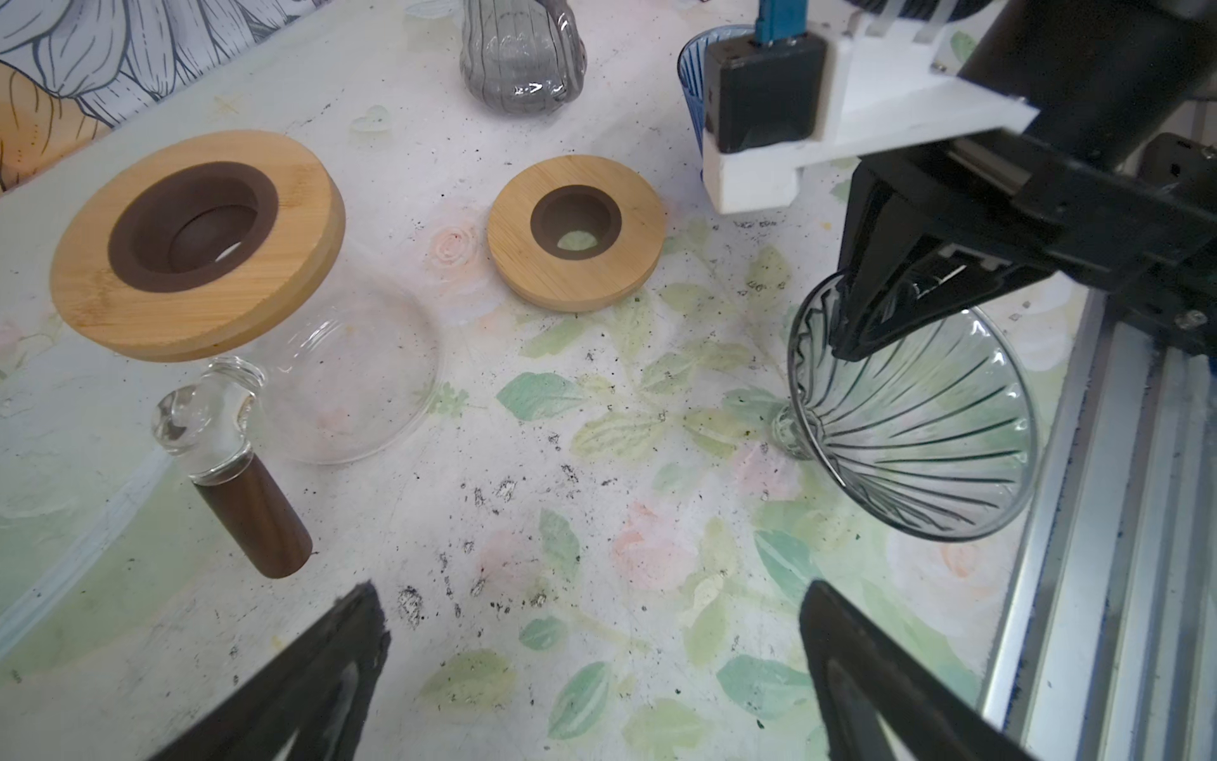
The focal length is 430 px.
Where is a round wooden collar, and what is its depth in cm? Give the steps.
Position in the image: (572, 194)
Opposite edges: (490, 211), (659, 254)
Size in pixels = sqrt((659 - 490)**2 + (254 - 211)**2) = 174 px
Physical size ~ 11.8 cm
Depth = focal length * physical size / size in pixels = 430 * 11.8 / 174 = 29.2 cm
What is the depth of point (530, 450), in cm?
25.1
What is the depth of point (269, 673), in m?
0.069
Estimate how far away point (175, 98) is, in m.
0.387
